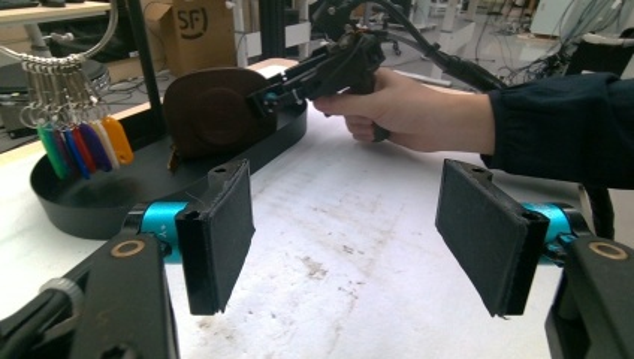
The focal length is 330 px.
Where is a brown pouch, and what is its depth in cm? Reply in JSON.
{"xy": [214, 126], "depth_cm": 31.8}
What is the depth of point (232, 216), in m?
0.09
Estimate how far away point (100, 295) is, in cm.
5.5
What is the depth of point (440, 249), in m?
0.24
